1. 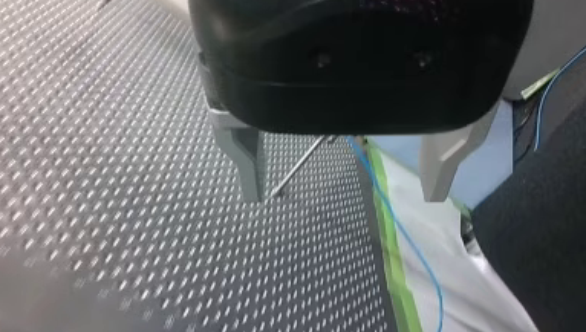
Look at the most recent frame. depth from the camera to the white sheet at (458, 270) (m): 0.882
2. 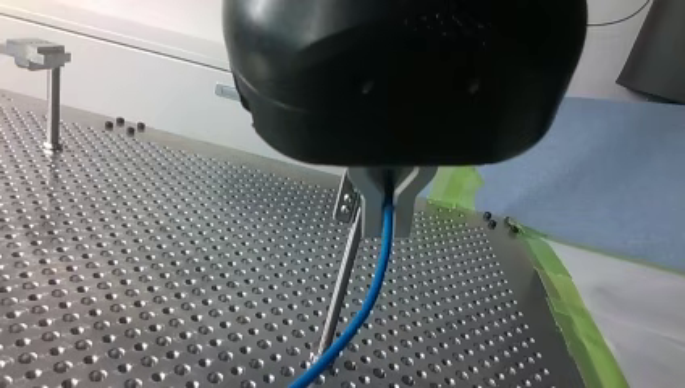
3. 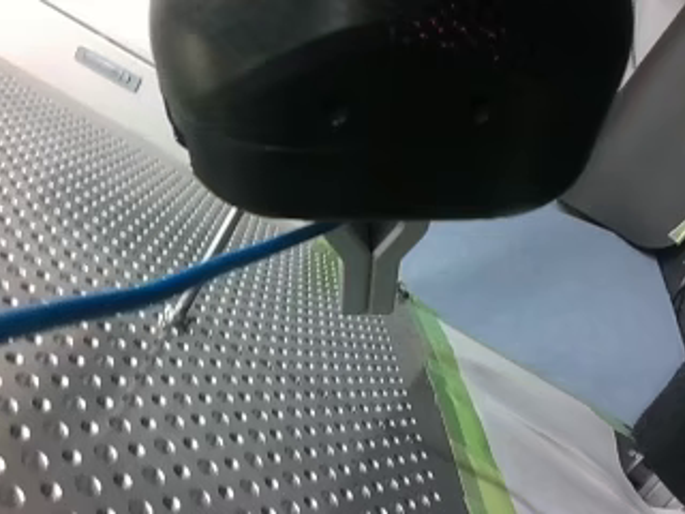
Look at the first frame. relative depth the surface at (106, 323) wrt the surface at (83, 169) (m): -0.100
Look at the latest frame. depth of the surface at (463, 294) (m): 1.010
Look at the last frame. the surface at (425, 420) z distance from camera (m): 0.447
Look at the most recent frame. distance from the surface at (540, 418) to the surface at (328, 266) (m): 0.259
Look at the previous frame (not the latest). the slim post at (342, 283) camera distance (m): 0.305
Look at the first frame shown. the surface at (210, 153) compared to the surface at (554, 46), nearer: surface at (210, 153)
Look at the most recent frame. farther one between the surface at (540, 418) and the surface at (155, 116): surface at (155, 116)
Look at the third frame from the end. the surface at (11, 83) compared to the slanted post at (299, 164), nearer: surface at (11, 83)
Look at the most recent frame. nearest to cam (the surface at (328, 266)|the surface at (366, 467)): surface at (366, 467)
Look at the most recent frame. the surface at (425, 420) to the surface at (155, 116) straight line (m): 0.895
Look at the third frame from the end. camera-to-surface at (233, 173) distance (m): 0.619
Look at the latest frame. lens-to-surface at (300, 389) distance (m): 0.382
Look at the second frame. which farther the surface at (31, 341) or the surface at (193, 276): surface at (193, 276)
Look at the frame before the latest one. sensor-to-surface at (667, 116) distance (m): 1.030
